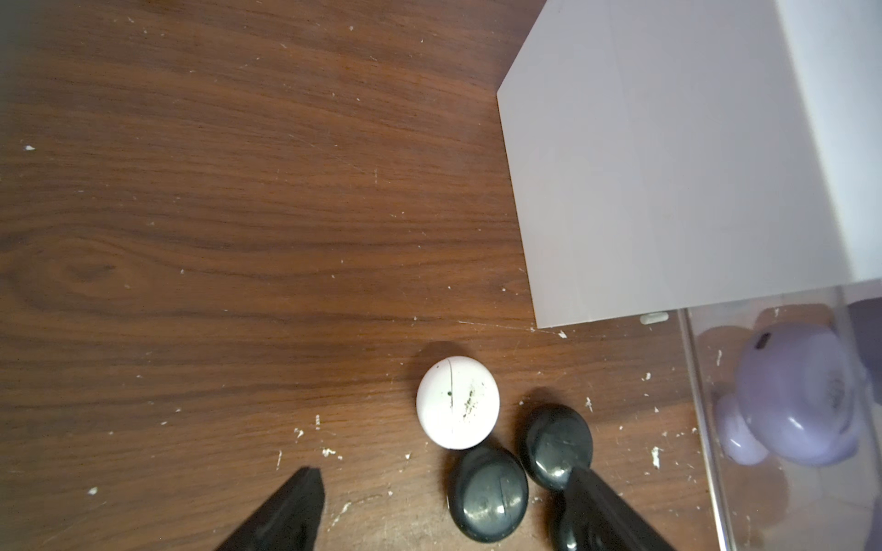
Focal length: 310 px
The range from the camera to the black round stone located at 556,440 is 18.7 cm.
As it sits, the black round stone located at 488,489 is 2.5 cm tall.
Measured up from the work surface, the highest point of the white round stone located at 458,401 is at 2.1 cm.
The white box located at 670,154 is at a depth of 11.7 cm.
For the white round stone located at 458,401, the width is 4.8 cm.
